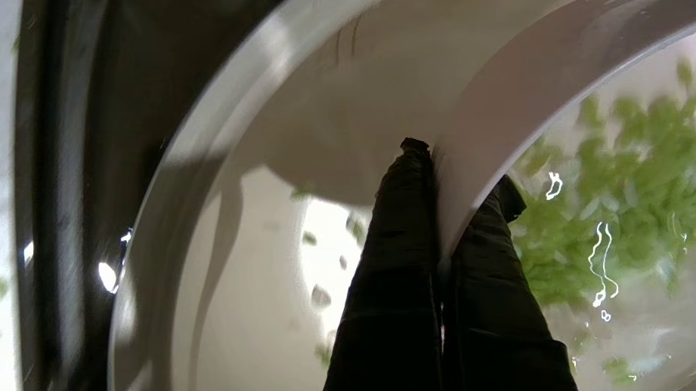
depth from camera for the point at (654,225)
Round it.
Around 0.16 m

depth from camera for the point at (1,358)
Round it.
Around 0.28 m

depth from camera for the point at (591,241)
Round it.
Around 0.16 m

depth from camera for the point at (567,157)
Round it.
Around 0.16 m

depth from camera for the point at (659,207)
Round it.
Around 0.16 m

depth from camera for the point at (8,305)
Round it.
Around 0.27 m

